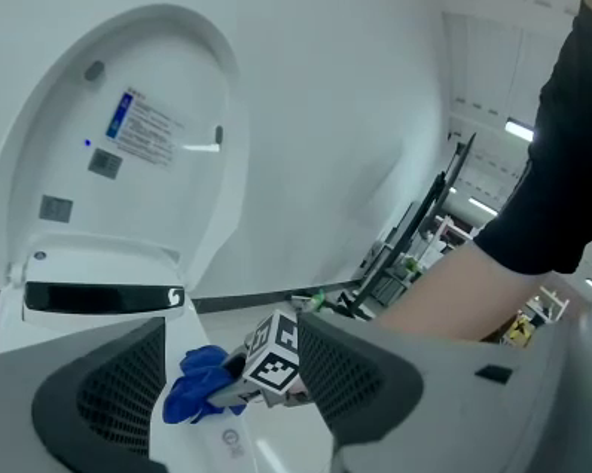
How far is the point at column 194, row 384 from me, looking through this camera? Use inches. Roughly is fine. 12 in
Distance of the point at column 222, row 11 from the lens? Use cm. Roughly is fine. 29 cm
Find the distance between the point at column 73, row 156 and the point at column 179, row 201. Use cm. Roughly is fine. 22 cm
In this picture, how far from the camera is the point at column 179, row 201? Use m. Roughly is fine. 0.41 m
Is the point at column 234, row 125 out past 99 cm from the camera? no
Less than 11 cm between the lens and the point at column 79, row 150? no
